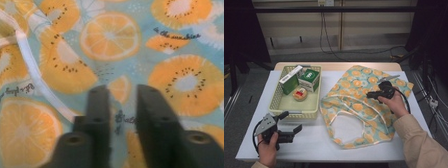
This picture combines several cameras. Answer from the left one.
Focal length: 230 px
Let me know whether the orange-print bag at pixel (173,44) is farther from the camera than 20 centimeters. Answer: No
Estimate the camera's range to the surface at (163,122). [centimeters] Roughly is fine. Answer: Looking through the camera, the surface at (163,122) is about 8 centimeters away.
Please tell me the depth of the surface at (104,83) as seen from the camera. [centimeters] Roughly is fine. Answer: The surface at (104,83) sits 16 centimeters from the camera.
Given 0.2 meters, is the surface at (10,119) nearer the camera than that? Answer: Yes
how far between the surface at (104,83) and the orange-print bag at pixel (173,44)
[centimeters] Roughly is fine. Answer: The straight-line distance between the surface at (104,83) and the orange-print bag at pixel (173,44) is 6 centimeters.
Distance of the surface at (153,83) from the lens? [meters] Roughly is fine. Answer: Looking through the camera, the surface at (153,83) is about 0.16 meters away.
